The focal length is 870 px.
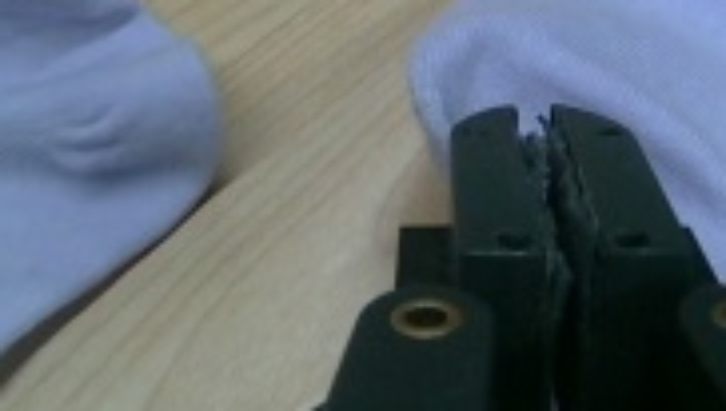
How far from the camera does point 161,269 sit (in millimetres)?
149

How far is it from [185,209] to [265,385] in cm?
3.3

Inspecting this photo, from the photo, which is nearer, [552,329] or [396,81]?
[552,329]

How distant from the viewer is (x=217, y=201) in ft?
0.504

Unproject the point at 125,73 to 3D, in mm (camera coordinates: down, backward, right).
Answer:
(-22, -145, -39)

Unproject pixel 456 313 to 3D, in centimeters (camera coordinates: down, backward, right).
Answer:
(0.9, -7.2, 0.8)

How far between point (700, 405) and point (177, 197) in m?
0.103

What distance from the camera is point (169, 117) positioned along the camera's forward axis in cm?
14.3

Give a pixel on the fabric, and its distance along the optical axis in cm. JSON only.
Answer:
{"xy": [696, 9], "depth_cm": 15.0}

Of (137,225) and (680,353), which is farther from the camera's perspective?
(137,225)

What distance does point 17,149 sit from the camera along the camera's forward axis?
0.486 ft

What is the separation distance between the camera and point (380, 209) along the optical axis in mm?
153

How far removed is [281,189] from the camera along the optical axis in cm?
15.5

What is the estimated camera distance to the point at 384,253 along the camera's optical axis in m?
0.150

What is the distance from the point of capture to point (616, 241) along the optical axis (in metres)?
0.076

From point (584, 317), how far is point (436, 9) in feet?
0.338

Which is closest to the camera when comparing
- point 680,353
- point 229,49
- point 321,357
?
point 680,353

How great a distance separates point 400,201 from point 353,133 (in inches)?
0.62
